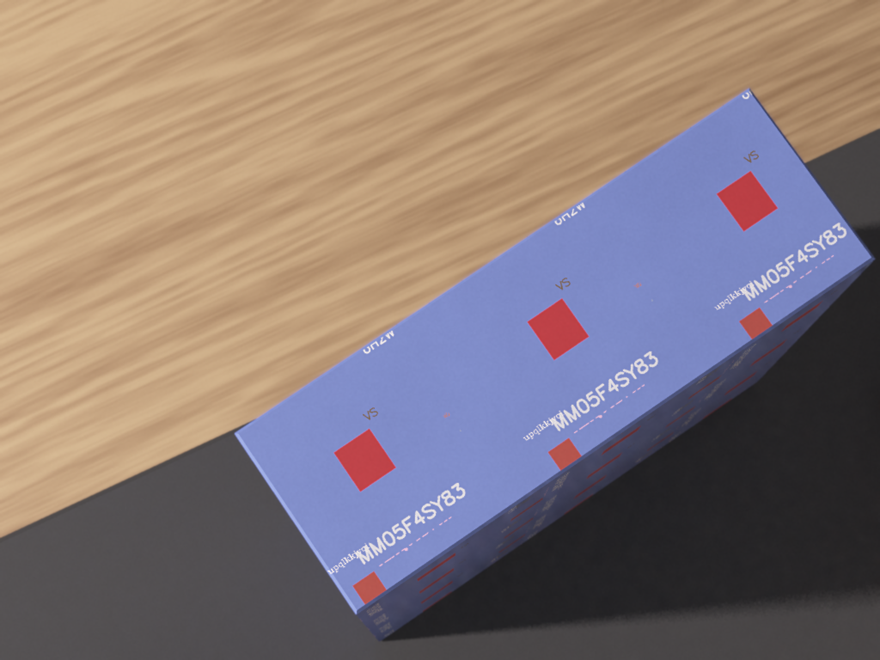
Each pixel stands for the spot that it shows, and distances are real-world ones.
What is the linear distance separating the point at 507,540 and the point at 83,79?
1060mm

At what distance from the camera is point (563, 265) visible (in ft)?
1.753

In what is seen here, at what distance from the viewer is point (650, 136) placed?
5.328ft

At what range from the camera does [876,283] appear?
74.2 cm

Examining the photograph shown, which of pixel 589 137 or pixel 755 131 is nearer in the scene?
pixel 755 131

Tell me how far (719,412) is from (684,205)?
0.208 meters

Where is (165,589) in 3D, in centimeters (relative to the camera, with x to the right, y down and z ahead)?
(-9.3, 8.8, 72.3)

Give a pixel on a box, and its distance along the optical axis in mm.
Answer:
(557, 364), 530 mm

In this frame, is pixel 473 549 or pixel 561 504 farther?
pixel 561 504

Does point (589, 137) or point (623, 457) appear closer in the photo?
point (623, 457)

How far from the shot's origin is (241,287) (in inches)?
63.12

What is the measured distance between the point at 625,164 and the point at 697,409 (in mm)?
981

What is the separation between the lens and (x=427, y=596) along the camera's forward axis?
25.67 inches

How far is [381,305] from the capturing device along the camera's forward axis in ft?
5.252

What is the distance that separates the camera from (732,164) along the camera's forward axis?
1.769 ft

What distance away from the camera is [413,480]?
1.722 ft

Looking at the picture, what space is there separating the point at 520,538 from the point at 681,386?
16.8 centimetres

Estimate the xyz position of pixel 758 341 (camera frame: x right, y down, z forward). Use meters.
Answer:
(0.081, 0.003, 0.541)
